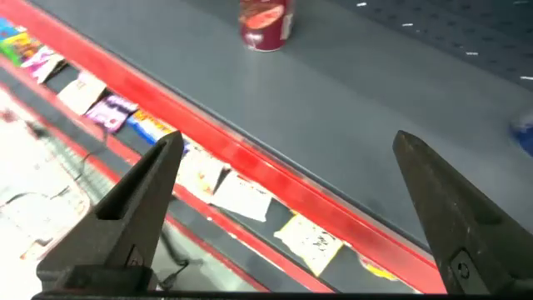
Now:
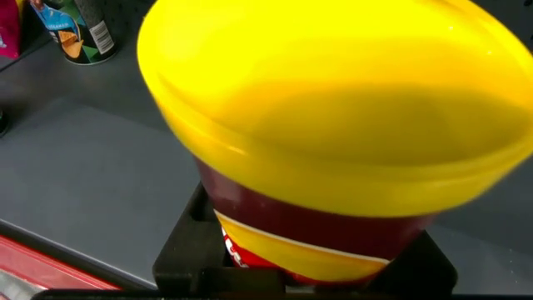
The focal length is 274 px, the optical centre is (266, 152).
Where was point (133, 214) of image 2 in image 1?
[138, 33]
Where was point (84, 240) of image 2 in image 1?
[106, 39]
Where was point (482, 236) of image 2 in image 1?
[370, 93]
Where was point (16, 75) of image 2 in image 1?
out of view
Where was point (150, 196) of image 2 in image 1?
[151, 27]
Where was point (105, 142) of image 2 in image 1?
out of view
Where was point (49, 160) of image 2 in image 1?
out of view
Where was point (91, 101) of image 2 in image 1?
out of view
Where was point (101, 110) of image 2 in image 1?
out of view
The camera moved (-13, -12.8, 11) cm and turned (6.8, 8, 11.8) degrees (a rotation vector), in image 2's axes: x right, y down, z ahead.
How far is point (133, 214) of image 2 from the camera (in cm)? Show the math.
Same point in image 1: (138, 33)
Lens distortion: small
With the camera's turn undone = (138, 33) rotated by (-6.8, -8, -11.8) degrees = (74, 95)
Disparity in y = 95 − 214 = -119 px
Pixels from centre = 95 − 152 = -57 px
Depth = (focal length × move down − pixels from centre × move ahead) ÷ disparity = (274 × (-12.8) − (-57) × 11) ÷ (-119) = (-3507.2 − (-627)) ÷ (-119) = -2880.2 ÷ (-119) = 24.2 cm
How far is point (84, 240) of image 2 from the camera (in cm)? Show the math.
Same point in image 1: (106, 39)
Lens distortion: small
With the camera's turn undone = (106, 39) rotated by (-6.8, -8, -11.8) degrees = (38, 107)
Disparity in y = 107 − 240 = -133 px
Pixels from centre = 107 − 152 = -45 px
Depth = (focal length × move down − pixels from centre × move ahead) ÷ disparity = (274 × (-12.8) − (-45) × 11) ÷ (-133) = (-3507.2 − (-495)) ÷ (-133) = -3012.2 ÷ (-133) = 22.6 cm
